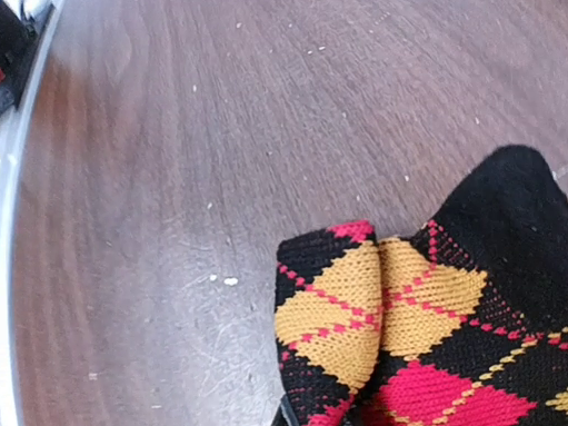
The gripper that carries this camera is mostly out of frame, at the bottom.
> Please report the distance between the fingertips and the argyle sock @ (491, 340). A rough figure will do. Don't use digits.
Five centimetres.
